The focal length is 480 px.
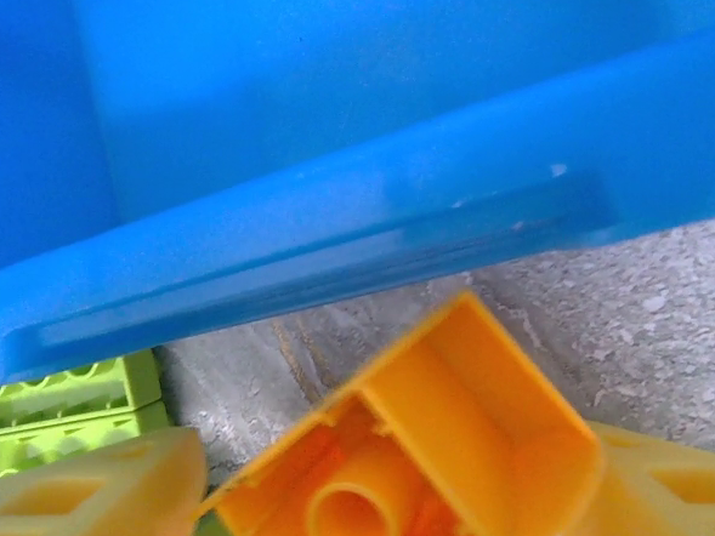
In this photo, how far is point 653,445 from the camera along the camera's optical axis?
75 mm

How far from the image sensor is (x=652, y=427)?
0.290ft

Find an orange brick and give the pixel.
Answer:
(465,387)

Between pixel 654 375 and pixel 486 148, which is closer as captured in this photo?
pixel 486 148

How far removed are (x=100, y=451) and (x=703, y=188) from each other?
0.09m

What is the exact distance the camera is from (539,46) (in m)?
0.09

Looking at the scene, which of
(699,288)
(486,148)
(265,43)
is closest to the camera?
(486,148)

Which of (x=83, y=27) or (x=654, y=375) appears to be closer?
(x=654, y=375)

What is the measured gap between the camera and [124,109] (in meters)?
0.12

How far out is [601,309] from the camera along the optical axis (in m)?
0.09

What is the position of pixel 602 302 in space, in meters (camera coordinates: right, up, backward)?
(0.048, -0.007, -0.090)

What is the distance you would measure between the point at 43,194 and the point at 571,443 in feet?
0.38

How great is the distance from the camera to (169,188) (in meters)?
0.12

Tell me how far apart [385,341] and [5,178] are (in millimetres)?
84

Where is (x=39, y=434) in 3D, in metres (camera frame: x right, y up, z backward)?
(-0.082, -0.043, -0.124)

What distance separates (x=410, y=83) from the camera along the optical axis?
9.8cm

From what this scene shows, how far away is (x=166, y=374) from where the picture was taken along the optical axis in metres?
0.12

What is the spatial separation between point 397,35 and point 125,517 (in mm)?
98
